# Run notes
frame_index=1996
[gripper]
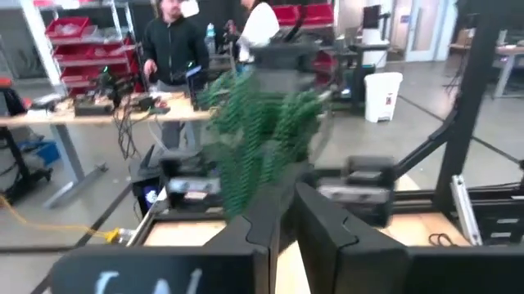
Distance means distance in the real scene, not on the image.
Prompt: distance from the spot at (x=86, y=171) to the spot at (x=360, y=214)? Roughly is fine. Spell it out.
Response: three hundred ten centimetres

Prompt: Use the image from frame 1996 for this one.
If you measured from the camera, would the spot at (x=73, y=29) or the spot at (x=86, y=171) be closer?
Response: the spot at (x=86, y=171)

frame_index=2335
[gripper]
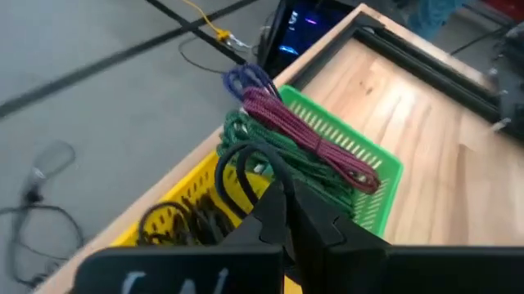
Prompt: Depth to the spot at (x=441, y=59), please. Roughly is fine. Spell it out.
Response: fifty-eight centimetres

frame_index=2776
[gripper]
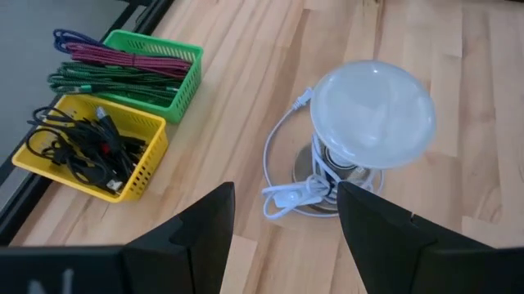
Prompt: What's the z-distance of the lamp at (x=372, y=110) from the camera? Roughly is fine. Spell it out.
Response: nineteen centimetres

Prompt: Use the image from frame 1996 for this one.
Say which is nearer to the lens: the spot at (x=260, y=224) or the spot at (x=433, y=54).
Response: the spot at (x=260, y=224)

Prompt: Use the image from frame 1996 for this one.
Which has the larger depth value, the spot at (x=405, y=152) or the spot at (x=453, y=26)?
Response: the spot at (x=453, y=26)

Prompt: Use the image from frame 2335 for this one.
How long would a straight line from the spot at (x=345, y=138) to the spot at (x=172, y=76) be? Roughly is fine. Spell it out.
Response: one hundred thirty-seven centimetres

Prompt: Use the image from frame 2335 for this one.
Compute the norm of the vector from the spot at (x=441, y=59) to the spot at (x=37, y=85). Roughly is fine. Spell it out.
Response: one hundred fifty-five centimetres

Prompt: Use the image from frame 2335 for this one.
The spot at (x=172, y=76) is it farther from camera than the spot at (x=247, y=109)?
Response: yes

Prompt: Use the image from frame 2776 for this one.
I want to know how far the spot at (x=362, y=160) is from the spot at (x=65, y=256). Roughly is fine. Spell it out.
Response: eighteen centimetres

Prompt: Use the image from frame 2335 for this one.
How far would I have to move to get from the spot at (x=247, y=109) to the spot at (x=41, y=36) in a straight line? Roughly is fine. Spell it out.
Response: one hundred seventy centimetres

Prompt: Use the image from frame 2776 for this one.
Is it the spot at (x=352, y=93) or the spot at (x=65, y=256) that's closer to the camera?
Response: the spot at (x=65, y=256)

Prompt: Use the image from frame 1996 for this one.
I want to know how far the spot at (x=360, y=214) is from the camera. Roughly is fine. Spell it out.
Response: twenty centimetres

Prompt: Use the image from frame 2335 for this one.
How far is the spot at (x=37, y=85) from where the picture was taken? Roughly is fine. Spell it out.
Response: one hundred nineteen centimetres

